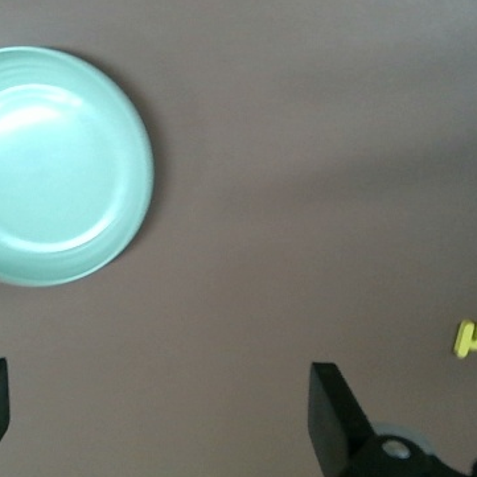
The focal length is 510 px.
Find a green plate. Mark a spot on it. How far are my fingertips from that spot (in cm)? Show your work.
Where the fingertips would meet: at (159, 387), depth ~ 16.4 cm
Green plate: at (31, 155), depth ~ 44.3 cm
Ahead = object depth - fingertip depth = 44.3 - 16.4 = 27.9 cm
Right of the fingertips ~ -12.9 cm
Down from the fingertips ~ -9.5 cm
Total distance = sqrt(ahead**2 + right**2 + down**2) = sqrt(27.9**2 + (-12.9)**2 + (-9.5)**2) = 32.2 cm
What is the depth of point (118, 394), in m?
0.498
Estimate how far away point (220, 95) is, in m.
0.432
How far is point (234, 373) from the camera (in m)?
0.491
